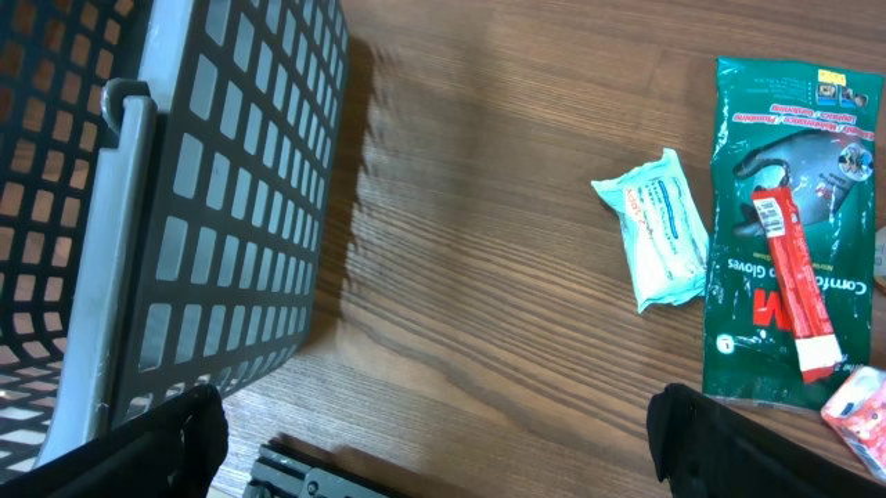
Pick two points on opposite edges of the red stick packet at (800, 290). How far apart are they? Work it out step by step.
Real size ≈ 15.2 cm
Endpoints: (772, 189), (825, 376)
Size in the image = √((825 - 772)² + (376 - 189)²) = 194 px
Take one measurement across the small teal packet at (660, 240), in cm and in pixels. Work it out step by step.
Real size ≈ 11.7 cm
Endpoints: (634, 169), (684, 302)
Size in the image = √((684 - 634)² + (302 - 169)²) = 142 px
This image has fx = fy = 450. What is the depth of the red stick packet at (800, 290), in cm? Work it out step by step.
Distance from the camera = focal length · real size / size in the image = 450 · 15.2 / 194 = 35.3 cm
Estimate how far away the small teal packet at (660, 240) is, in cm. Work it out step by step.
Distance from the camera = focal length · real size / size in the image = 450 · 11.7 / 142 = 37.1 cm
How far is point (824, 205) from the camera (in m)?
0.363
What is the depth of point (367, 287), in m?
0.419
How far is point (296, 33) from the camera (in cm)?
28.3
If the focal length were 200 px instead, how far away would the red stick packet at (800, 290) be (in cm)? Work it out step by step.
Distance from the camera = focal length · real size / size in the image = 200 · 15.2 / 194 = 15.7 cm
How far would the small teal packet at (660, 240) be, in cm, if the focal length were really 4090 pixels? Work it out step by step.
Distance from the camera = focal length · real size / size in the image = 4090 · 11.7 / 142 = 337.0 cm
